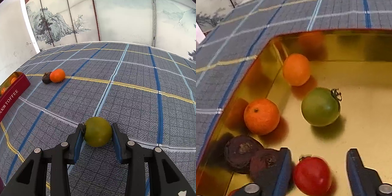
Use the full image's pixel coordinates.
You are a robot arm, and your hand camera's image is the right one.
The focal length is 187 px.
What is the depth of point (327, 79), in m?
0.221
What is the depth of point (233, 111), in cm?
17.0
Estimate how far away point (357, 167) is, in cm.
9.4
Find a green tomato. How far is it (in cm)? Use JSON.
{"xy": [320, 106], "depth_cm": 16.3}
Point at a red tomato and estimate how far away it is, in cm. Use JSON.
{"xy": [312, 176], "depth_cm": 12.5}
